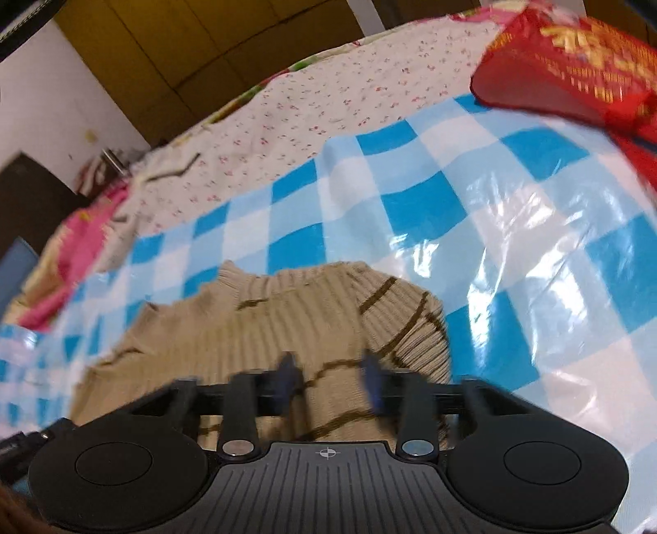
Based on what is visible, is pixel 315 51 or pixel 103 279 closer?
pixel 103 279

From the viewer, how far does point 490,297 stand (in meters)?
0.151

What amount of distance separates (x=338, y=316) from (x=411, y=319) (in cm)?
4.0

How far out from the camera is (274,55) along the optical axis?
145.6cm

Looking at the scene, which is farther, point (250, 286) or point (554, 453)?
point (250, 286)

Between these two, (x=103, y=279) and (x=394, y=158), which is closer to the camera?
(x=394, y=158)

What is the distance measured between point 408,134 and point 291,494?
289mm

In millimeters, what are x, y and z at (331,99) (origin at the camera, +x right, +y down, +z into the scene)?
(1, -323, 462)

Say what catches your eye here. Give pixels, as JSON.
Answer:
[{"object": "red printed plastic bag", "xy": [575, 61]}]

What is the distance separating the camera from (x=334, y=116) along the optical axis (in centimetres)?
40.6

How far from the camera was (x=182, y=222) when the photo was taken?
0.372 m

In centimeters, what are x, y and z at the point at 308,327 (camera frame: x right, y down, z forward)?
(-1.2, 2.3, 16.6)

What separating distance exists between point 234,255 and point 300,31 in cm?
183.2

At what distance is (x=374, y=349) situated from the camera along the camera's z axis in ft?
0.507

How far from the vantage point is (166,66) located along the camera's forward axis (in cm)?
136.6

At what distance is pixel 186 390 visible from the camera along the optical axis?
0.250 feet

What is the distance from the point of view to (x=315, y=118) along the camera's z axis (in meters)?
0.435

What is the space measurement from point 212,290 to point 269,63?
1.866m
